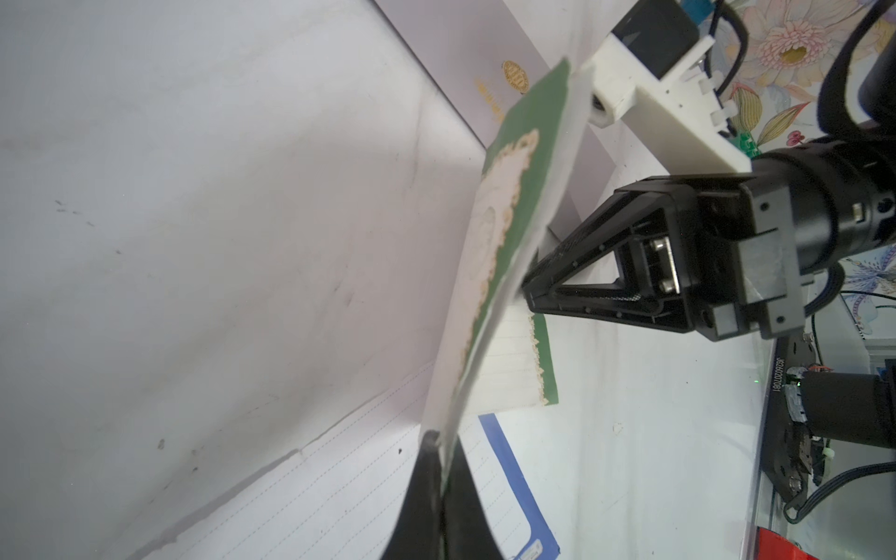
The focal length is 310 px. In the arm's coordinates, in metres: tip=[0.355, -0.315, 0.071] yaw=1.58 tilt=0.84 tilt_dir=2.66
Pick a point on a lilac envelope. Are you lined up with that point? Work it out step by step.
Lilac envelope: at (465, 53)
Going straight down, the gripper lands at: (385, 418)
Error right in the picture ≈ 0.044 m
Error up in the picture ≈ 0.211 m
Picture right, in the arm's axes = (cos(yaw), sin(yaw)) = (cos(1.58), sin(1.58)) = (-0.009, 1.000)
Picture up, in the arm's axes = (-sin(yaw), cos(yaw)) = (-1.000, -0.009)
Move = error right · picture right + error up · picture up = 0.044 · (-0.009, 1.000) + 0.211 · (-1.000, -0.009) = (-0.211, 0.042) m
New position = tip + move = (0.355, -0.315) + (-0.211, 0.042) = (0.144, -0.273) m
Distance to move = √((-0.211)² + 0.042²) = 0.215 m
Lined up (within 0.02 m)? 0.215 ≥ 0.02, so no
